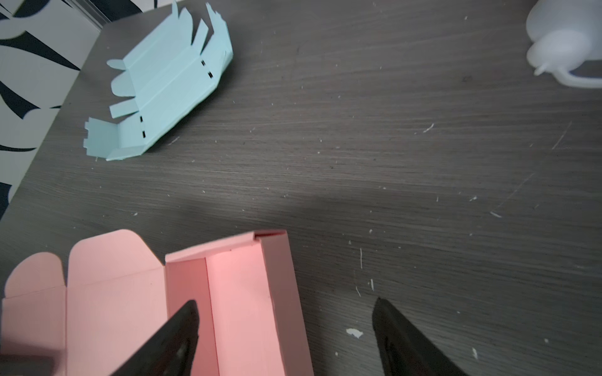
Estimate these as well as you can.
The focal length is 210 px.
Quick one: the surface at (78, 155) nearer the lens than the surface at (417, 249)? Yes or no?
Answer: no
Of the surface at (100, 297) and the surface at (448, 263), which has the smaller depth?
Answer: the surface at (448, 263)
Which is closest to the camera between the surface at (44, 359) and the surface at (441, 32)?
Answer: the surface at (44, 359)
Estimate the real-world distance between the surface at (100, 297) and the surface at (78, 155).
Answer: 372 mm
